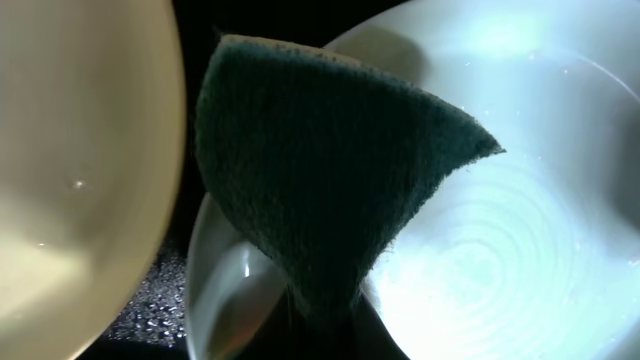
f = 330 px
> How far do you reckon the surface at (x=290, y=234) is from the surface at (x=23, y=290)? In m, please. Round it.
0.07 meters
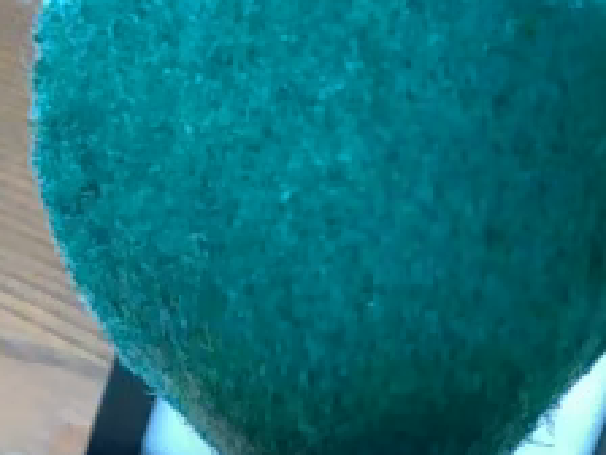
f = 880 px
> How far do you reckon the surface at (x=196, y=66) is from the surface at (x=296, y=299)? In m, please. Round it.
0.02 meters
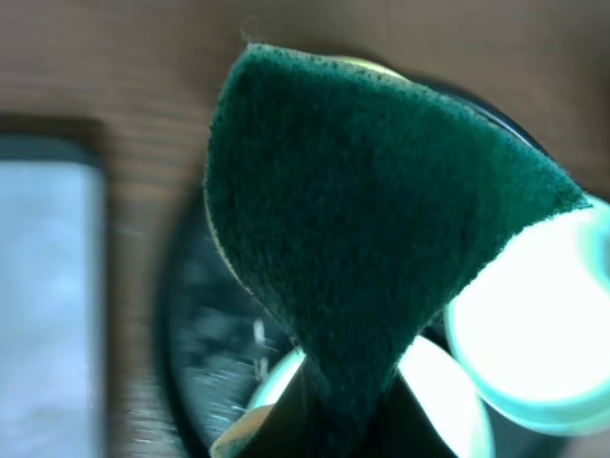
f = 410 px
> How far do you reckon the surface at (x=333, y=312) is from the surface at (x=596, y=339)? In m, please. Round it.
0.36 meters
